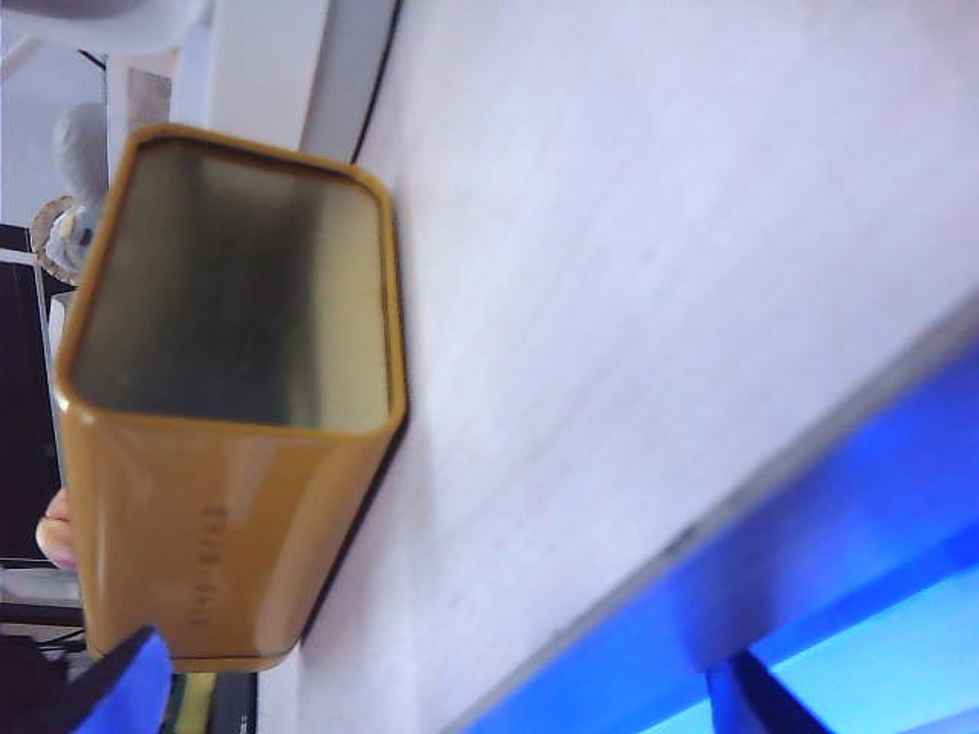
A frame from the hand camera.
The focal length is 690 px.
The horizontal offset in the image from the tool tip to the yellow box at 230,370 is 4.1 cm left.
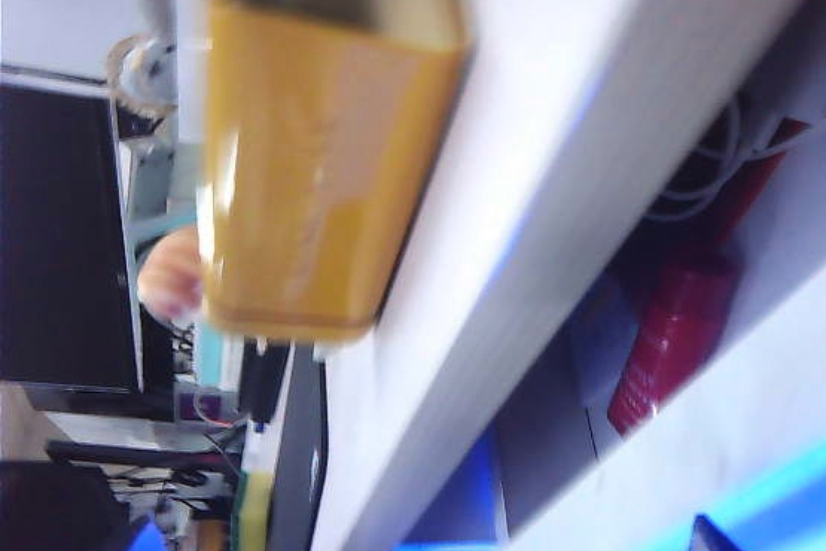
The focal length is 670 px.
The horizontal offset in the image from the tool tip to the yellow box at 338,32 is 2.3 cm left.
